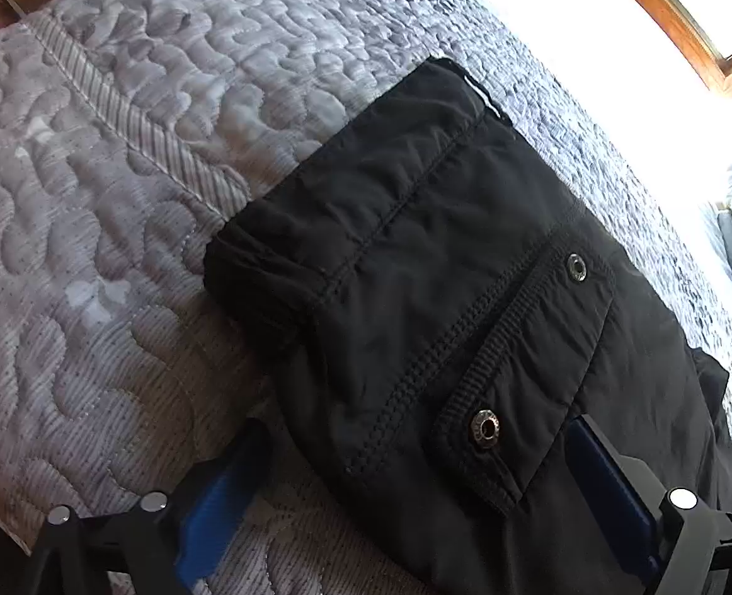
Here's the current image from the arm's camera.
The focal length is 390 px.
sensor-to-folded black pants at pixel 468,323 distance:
124 mm
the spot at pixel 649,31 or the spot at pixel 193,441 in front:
the spot at pixel 193,441
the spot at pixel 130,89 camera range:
137 mm
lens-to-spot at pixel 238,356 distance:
124 mm
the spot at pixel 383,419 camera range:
101 mm
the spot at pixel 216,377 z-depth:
118 mm
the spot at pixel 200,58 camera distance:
159 mm
